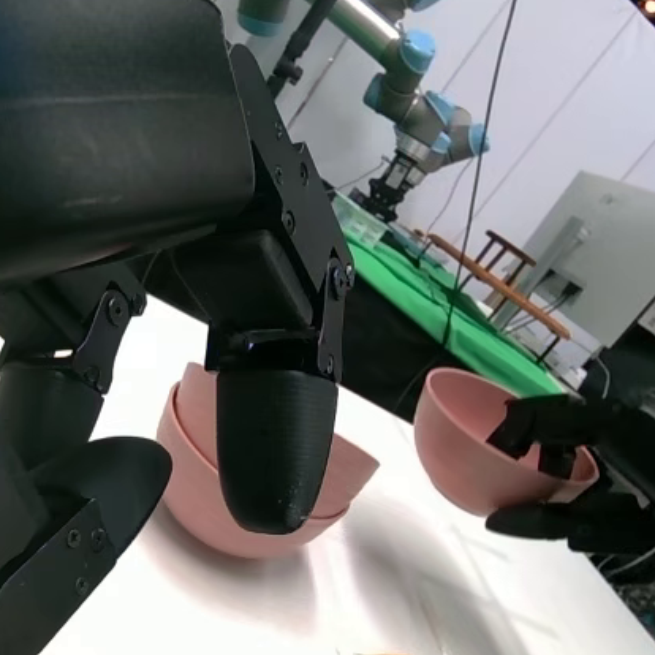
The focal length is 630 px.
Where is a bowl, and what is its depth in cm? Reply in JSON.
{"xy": [442, 435], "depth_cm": 37.5}
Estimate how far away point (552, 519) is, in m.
0.35
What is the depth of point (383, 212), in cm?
148.9
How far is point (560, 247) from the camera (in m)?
1.68
